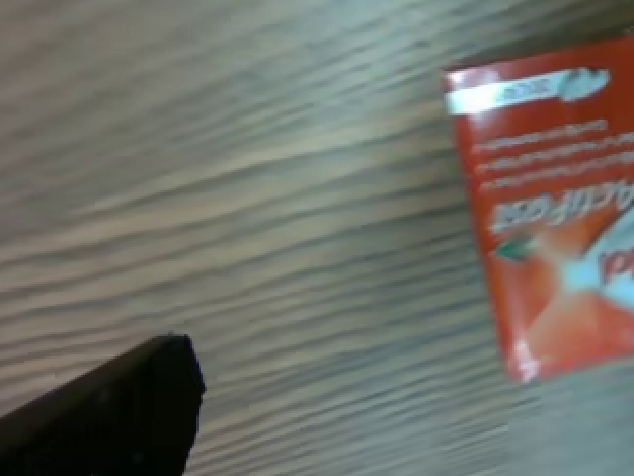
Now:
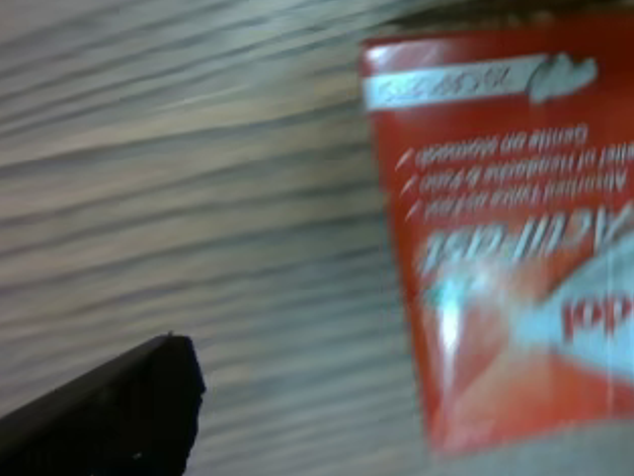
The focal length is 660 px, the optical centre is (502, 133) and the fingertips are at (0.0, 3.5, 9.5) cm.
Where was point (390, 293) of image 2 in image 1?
[470, 269]
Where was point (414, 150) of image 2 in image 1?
[483, 141]
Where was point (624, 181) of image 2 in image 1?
out of view
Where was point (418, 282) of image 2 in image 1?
[491, 241]
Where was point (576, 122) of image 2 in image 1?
[597, 116]
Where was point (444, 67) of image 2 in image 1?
[501, 82]
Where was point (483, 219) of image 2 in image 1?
[535, 191]
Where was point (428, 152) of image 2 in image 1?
[493, 143]
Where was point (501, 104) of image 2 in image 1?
[542, 105]
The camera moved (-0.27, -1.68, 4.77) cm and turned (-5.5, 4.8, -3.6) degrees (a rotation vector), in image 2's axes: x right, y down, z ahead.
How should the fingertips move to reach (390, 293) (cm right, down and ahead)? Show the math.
Match in image 1: (470, 269)
Lens distortion: small
With the camera's turn undone = (470, 269) rotated by (5.5, -4.8, 3.6) degrees = (409, 201)
Parallax in y = 201 − 293 = -92 px
Pixels from centre = 201 − 133 = 68 px
Depth = (focal length × move down − pixels from centre × move ahead) / parallax = (660 × (-1.68) − 68 × 4.77) / (-92) = (-1108.8 − 324.36) / (-92) = -1433.16 / (-92) = 15.6 cm
Right of the camera = (x − centre x) × depth / focal length = (390 − 502) × 15.6 / 660 = -2.6 cm
Down from the camera = (y − centre y) × depth / focal length = (293 − 133) × 15.6 / 660 = 3.8 cm
From the fingertips = (right, down, depth) − fingertips = (-2.6, 3.8, 15.6) − (0.0, 3.5, 9.5) = (-2.6, 0.3, 6.1) cm
Between the fingers? no
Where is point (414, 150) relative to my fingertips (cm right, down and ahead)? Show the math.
Match in image 1: (483, 141)
Lens distortion: small
With the camera's turn undone = (483, 141) rotated by (5.5, -4.8, 3.6) degrees = (429, 74)
Parallax in y = 74 − 150 = -76 px
Pixels from centre = 74 − 133 = -59 px
Depth = (focal length × move down − pixels from centre × move ahead) / parallax = (660 × (-1.68) − (-59) × 4.77) / (-76) = (-1108.8 − (-281.43)) / (-76) = -827.37 / (-76) = 10.9 cm
Right of the camera = (x − centre x) × depth / focal length = (414 − 502) × 10.9 / 660 = -1.5 cm
Down from the camera = (y − centre y) × depth / focal length = (150 − 133) × 10.9 / 660 = 0.3 cm
From the fingertips = (right, down, depth) − fingertips = (-1.5, 0.3, 10.9) − (0.0, 3.5, 9.5) = (-1.5, -3.2, 1.4) cm
Between the fingers? no
